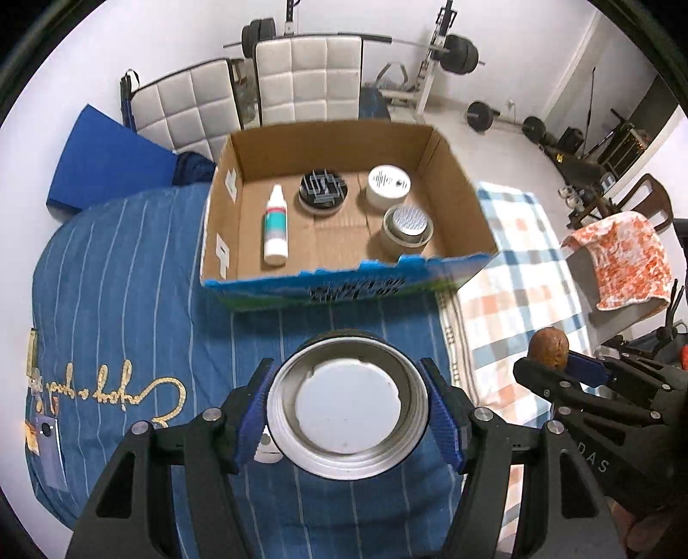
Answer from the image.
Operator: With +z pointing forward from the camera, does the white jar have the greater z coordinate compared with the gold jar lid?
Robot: yes
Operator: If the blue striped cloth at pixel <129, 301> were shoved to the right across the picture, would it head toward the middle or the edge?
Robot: the middle
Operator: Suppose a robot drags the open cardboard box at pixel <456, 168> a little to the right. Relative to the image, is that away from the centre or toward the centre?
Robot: away from the centre
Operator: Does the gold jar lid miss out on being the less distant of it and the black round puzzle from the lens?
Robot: no
